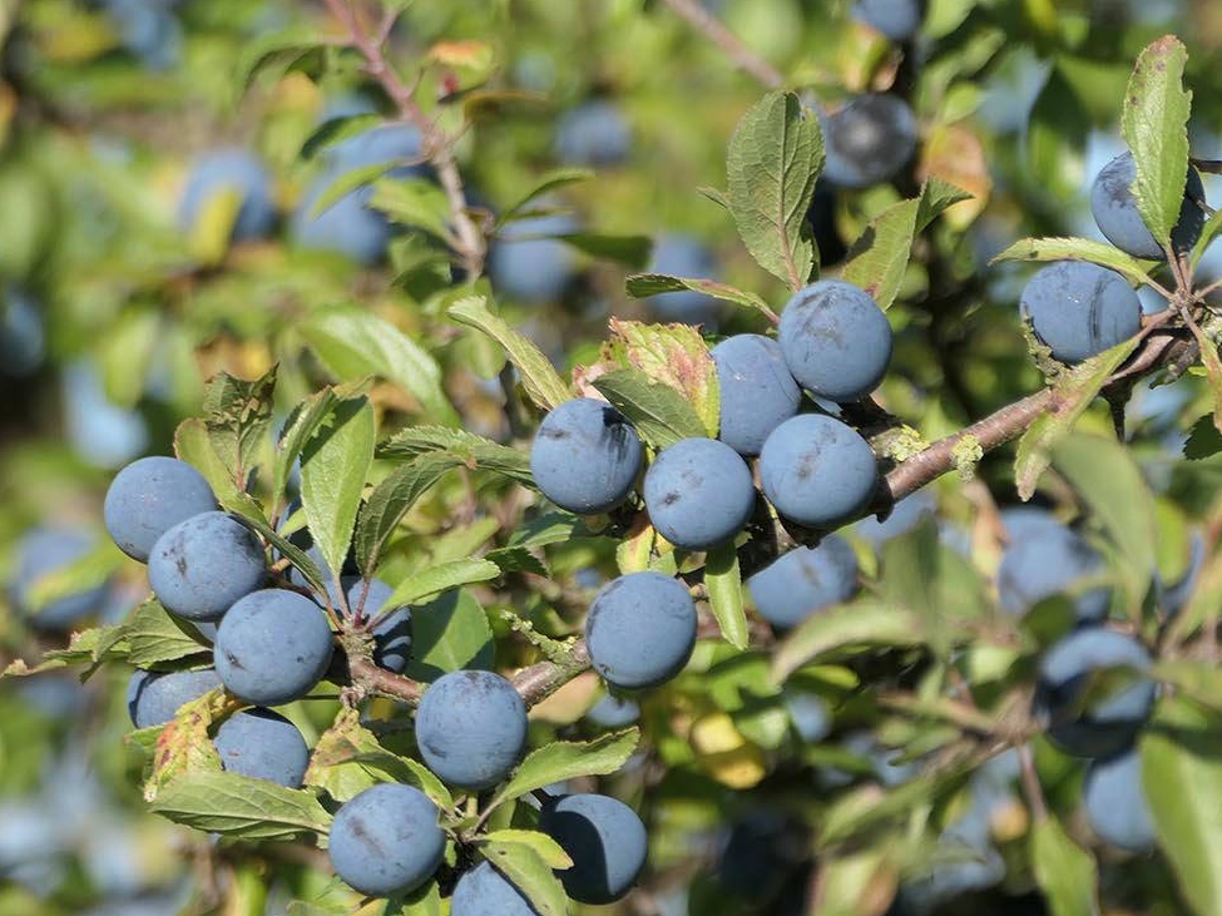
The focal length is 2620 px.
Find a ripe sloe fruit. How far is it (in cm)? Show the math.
Location: (1104, 711)
Edges: (1094, 628), (1094, 754)
Size in pixels = 754 - 628 = 126 px
Physical size ~ 1.2 cm
Depth = focal length * physical size / size in pixels = 2620 * 1.2 / 126 = 25.0 cm
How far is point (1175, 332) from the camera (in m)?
0.291
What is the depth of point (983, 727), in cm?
25.4
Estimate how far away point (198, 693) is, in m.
0.296
